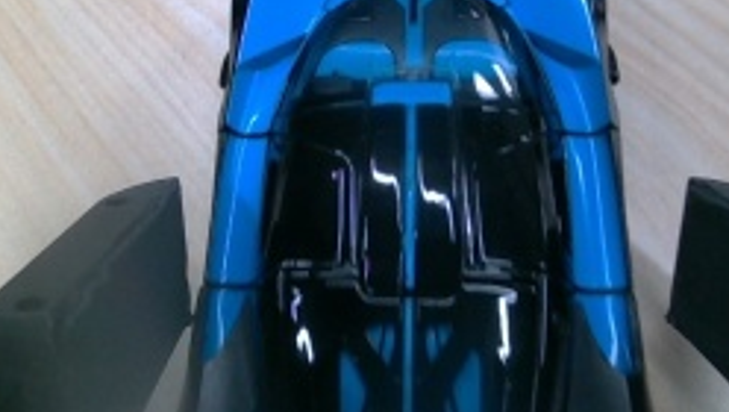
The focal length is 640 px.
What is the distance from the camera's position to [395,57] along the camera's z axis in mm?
85

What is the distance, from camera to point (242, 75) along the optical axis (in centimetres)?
9.7

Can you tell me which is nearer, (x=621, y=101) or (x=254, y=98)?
(x=254, y=98)

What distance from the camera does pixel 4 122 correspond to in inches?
5.53

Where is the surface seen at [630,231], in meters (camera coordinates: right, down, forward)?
(0.049, 0.005, 0.116)

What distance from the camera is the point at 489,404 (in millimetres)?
69

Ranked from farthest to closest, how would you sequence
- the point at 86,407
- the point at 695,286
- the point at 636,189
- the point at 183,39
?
the point at 183,39 → the point at 636,189 → the point at 695,286 → the point at 86,407

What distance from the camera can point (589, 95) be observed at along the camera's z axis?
0.089 m

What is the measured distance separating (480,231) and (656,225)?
0.188ft

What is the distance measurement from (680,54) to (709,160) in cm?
2.4

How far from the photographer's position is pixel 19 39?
0.149m

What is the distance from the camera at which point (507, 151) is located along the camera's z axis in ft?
0.259

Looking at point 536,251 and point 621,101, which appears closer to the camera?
point 536,251

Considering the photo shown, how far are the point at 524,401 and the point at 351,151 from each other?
3.5 cm

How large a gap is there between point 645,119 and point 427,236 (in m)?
0.072

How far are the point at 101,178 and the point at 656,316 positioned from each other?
110 millimetres

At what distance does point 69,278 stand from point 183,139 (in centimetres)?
7.1

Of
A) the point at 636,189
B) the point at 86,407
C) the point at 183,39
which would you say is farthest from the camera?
the point at 183,39

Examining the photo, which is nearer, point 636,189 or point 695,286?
point 695,286

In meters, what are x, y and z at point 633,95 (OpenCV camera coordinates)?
(0.054, -0.022, 0.126)

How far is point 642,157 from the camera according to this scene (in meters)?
0.121

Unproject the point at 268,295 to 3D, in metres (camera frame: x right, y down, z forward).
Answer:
(-0.011, 0.011, 0.078)

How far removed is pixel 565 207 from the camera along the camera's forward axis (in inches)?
3.16
